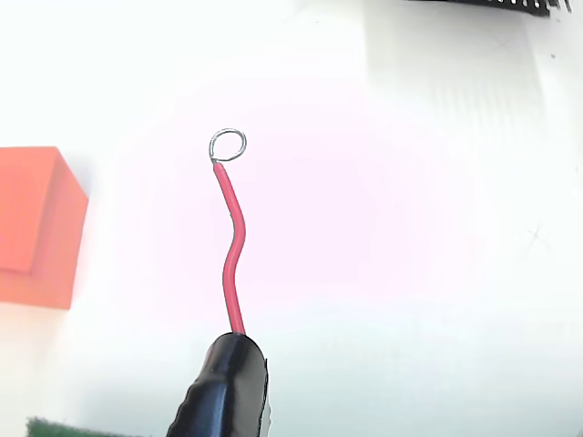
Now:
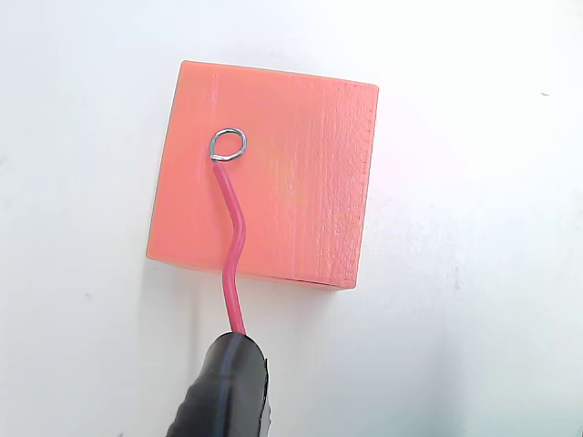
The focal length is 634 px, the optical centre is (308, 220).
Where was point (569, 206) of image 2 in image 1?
[257, 234]
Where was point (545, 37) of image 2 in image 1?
[246, 110]
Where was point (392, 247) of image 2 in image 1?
[109, 277]
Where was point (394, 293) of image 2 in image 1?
[110, 309]
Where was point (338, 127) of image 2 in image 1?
[31, 176]
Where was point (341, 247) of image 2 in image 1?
[24, 246]
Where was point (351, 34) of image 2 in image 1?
[96, 137]
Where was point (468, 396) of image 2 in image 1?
[169, 388]
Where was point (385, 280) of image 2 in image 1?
[104, 301]
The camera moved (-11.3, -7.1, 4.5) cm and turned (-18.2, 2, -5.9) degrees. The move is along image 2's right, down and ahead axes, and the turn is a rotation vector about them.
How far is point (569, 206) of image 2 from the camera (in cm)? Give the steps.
In image 1: (257, 234)
Lens distortion: too large to triangulate
Depth ≈ 19.4 cm
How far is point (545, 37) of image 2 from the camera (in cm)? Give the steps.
In image 1: (246, 110)
Lens distortion: too large to triangulate
Depth ≈ 20.2 cm
